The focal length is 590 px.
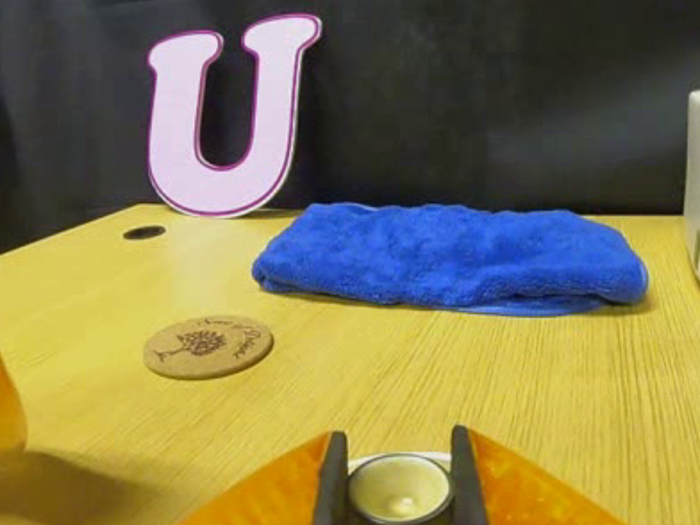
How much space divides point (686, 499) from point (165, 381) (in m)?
0.31

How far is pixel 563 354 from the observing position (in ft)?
1.14

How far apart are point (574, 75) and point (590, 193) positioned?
16.6 cm

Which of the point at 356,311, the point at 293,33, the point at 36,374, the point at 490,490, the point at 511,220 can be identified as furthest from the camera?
the point at 293,33

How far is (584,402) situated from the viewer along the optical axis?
0.29 metres

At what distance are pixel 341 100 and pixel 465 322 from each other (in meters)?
0.45

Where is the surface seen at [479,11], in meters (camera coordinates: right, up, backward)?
(0.153, 0.340, -0.610)

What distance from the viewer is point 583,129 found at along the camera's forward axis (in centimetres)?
62.1

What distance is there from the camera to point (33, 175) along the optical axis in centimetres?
97.8

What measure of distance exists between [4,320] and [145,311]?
149 millimetres

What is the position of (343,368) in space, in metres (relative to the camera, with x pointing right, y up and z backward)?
(-0.005, -0.079, -0.366)

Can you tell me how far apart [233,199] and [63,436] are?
58.0 centimetres

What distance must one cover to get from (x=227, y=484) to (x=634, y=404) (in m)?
0.22

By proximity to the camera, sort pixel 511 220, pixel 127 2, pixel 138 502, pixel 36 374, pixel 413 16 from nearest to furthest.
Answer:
pixel 138 502 → pixel 36 374 → pixel 511 220 → pixel 413 16 → pixel 127 2

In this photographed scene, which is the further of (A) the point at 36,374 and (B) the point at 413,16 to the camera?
(B) the point at 413,16

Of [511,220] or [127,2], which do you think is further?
[127,2]

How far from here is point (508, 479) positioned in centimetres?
12.0

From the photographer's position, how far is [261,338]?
0.41 m

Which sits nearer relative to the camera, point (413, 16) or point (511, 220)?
point (511, 220)

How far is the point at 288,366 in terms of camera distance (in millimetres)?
373

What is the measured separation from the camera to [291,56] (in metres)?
0.73

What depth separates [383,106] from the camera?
721mm

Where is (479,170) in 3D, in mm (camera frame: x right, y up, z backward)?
(165, 132, -705)
